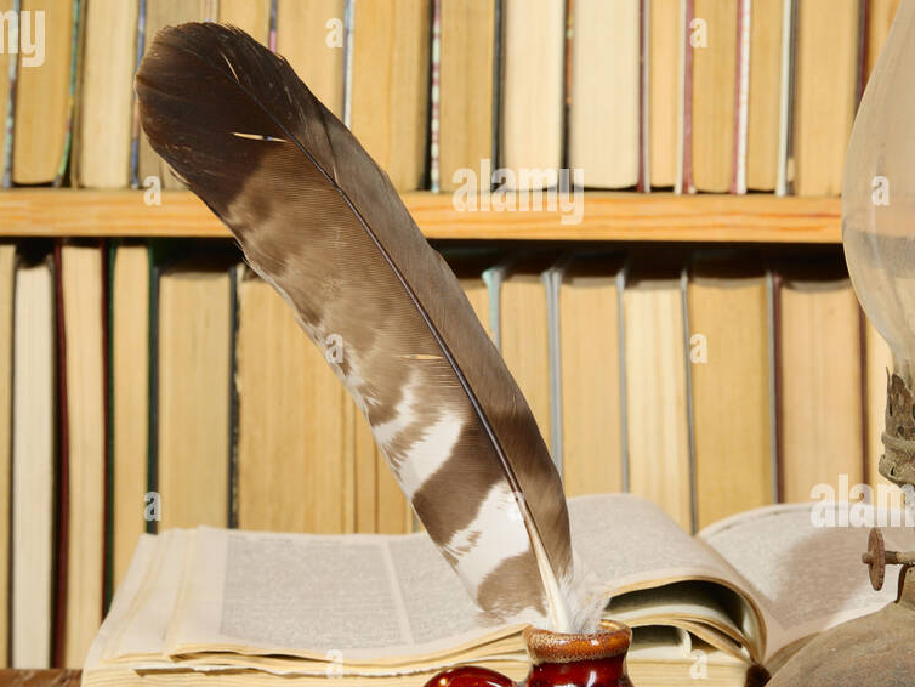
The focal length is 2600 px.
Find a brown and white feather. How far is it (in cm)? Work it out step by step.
Location: (369, 312)
Edges: (177, 28), (581, 625)
Span in the image = sqrt((581 - 177)**2 + (625 - 28)**2) = 721 px
True span ~ 22.0 cm
Depth = focal length * true span / span in the image = 2600 * 22.0 / 721 = 79.3 cm
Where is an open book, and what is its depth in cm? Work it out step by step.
Location: (415, 617)
Edges: (84, 671), (893, 583)
Span in the image = sqrt((893 - 84)**2 + (671 - 583)**2) = 814 px
True span ~ 28.7 cm
Depth = focal length * true span / span in the image = 2600 * 28.7 / 814 = 91.7 cm
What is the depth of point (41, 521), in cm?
118.2
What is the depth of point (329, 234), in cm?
79.1
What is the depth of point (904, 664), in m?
0.749
